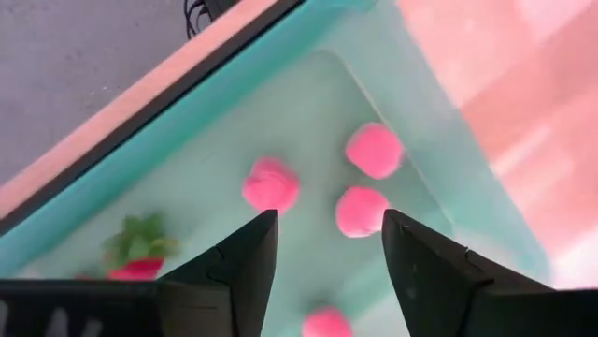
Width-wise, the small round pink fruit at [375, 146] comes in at 1.3 inches.
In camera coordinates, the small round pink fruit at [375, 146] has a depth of 6.8 inches.
